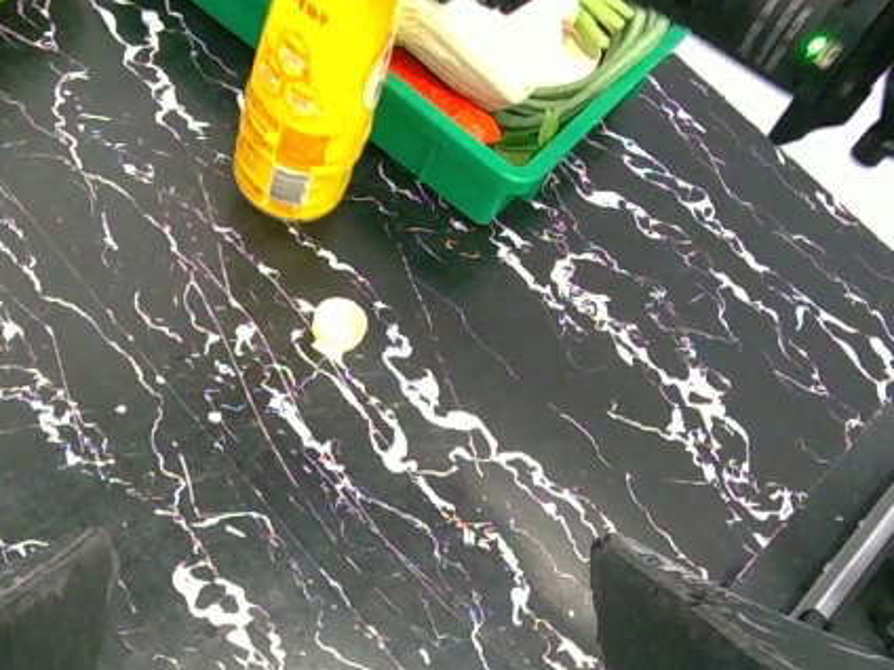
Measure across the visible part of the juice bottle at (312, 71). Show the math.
Physical size: about 6.3 cm
Opposite edges: (258, 56), (379, 90)
Apparent size = sqrt((379 - 258)^2 + (90 - 56)^2) = 126 px
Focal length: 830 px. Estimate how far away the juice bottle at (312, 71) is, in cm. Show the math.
Distance from the camera = focal length * physical size / apparent size = 830 * 6.3 / 126 = 41.5 cm
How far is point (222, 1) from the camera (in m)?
0.542
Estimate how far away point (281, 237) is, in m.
0.502
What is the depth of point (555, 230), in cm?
55.5
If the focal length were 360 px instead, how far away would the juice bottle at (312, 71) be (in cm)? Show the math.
Distance from the camera = focal length * physical size / apparent size = 360 * 6.3 / 126 = 18.0 cm
